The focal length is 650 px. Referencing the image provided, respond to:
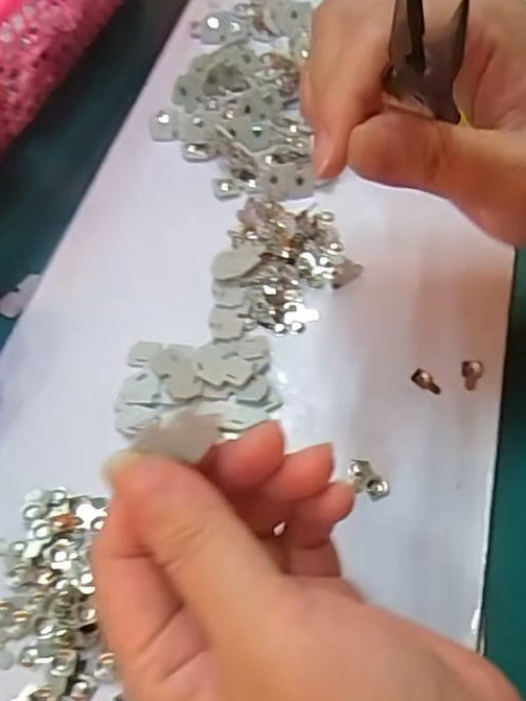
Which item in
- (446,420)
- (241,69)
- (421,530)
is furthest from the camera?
(241,69)

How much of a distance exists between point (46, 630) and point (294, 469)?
0.109m

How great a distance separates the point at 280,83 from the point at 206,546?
28.8cm

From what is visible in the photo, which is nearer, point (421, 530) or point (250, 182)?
point (421, 530)

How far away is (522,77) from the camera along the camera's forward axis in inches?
7.80

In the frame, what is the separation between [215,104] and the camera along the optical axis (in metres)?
0.359

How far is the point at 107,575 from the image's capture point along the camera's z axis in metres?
0.160

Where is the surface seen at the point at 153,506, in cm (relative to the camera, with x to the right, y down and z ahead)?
(-2.6, 3.7, 15.3)

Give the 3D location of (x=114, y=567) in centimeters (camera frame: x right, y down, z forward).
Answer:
(-3.6, 5.4, 16.0)

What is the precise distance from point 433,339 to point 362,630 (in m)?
0.162

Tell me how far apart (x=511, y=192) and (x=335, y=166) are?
0.182ft

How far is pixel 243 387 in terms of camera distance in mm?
260

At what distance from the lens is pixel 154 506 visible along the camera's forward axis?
0.502ft

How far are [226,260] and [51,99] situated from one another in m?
0.175

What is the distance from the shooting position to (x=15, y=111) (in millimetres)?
370

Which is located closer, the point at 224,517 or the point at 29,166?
the point at 224,517

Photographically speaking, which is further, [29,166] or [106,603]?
[29,166]

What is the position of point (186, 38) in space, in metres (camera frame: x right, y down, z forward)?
(-0.042, -0.177, 0.401)

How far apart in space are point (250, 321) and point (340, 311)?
0.039 metres

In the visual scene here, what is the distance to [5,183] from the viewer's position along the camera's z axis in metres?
0.372

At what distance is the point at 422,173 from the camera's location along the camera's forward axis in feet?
0.634

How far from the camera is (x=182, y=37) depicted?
0.402 metres

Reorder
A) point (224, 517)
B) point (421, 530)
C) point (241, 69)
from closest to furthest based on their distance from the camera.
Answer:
point (224, 517), point (421, 530), point (241, 69)
